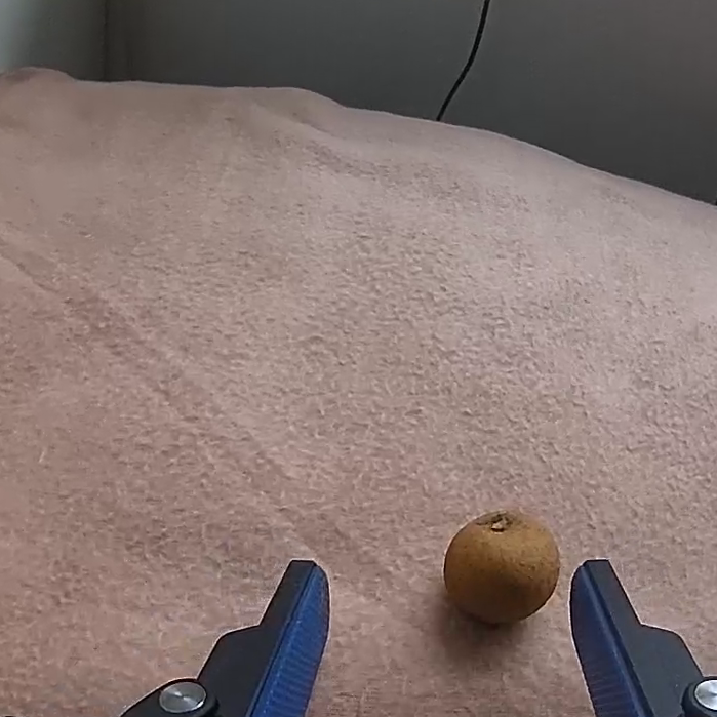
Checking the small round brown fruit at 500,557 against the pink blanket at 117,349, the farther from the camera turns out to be the pink blanket.
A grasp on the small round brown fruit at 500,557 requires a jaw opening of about 2.4cm.
